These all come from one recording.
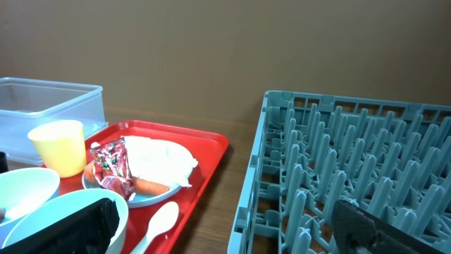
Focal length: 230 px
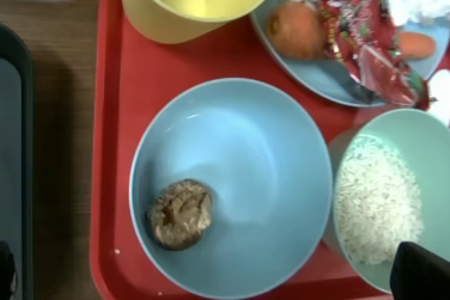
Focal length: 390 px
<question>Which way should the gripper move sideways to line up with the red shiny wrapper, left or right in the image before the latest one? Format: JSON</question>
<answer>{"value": "left"}</answer>
